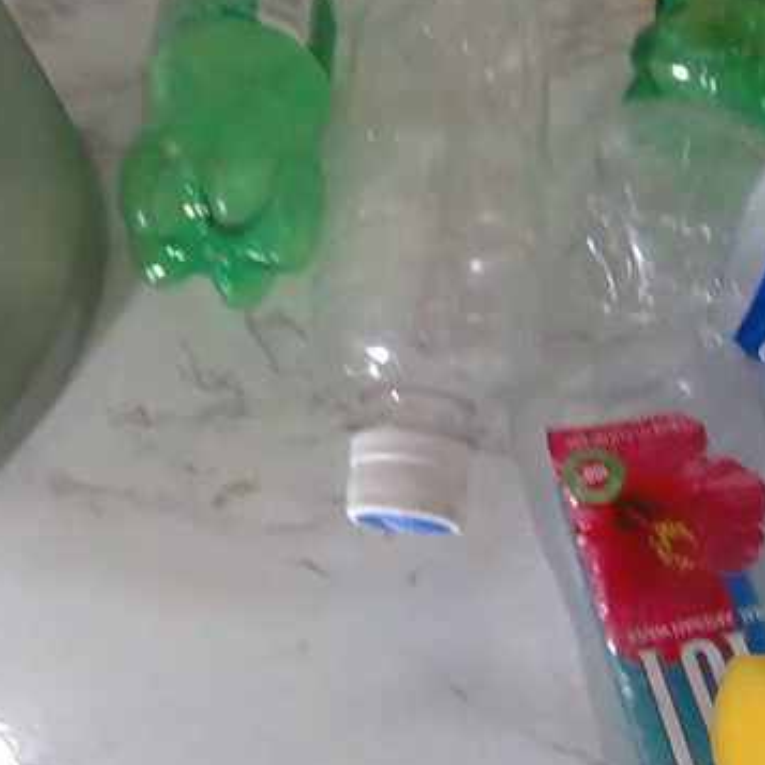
Suppose a toss meant for the white cap at [408, 476] hit the green bottle at [221, 183] instead. Did it go wide to the right or left of the target, as seen by the camera?
Answer: left
In the camera image, which one lacks the other on its left side: the green bottle at [221, 183] or the hibiscus-labelled bottle at [669, 504]?
Answer: the green bottle
Gripper's leading side when heading for the hibiscus-labelled bottle at [669, 504], camera view: right or left?
Answer: right
Pulling a blind down over this picture from the top, which disappears first: the green bottle at [221, 183] or the hibiscus-labelled bottle at [669, 504]?
Answer: the green bottle
